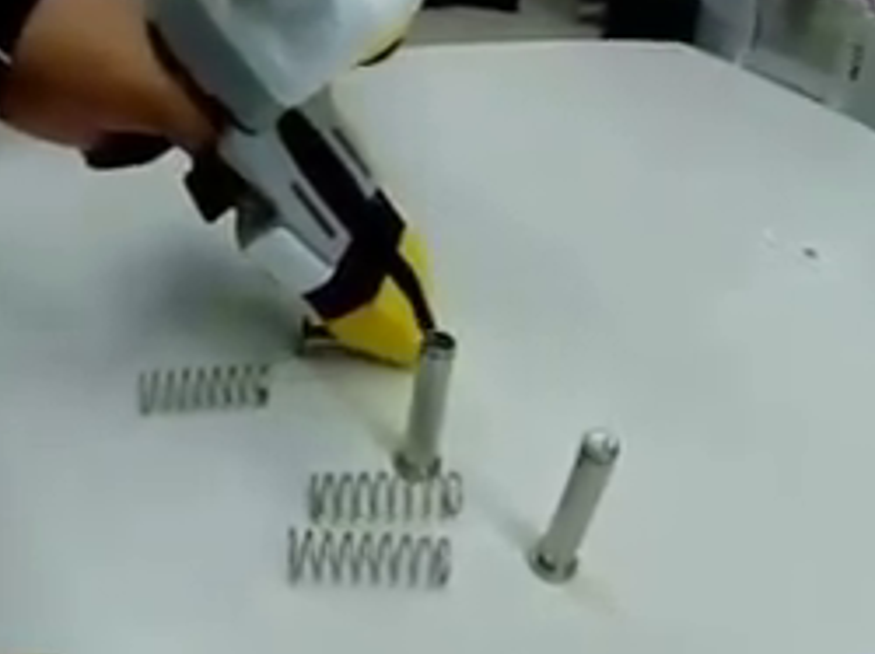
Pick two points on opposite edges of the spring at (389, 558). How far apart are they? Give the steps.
Physical size ≈ 5.4 cm
Opposite edges: (287, 555), (448, 561)
Apparent size = √((448 - 287)² + (561 - 555)²) = 161 px
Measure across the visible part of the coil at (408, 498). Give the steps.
Physical size ≈ 5.6 cm
Opposite edges: (309, 498), (463, 498)
Apparent size = 463 - 309 = 154 px
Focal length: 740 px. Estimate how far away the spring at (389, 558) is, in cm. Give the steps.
Depth = focal length × physical size / apparent size = 740 × 5.4 / 161 = 24.8 cm
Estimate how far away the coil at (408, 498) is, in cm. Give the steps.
Depth = focal length × physical size / apparent size = 740 × 5.6 / 154 = 26.9 cm
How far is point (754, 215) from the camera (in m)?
0.54
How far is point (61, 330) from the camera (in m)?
0.31
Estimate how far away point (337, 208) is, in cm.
29.8
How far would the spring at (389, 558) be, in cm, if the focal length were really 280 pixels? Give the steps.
Depth = focal length × physical size / apparent size = 280 × 5.4 / 161 = 9.4 cm
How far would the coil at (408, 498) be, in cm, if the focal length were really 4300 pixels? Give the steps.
Depth = focal length × physical size / apparent size = 4300 × 5.6 / 154 = 156.4 cm
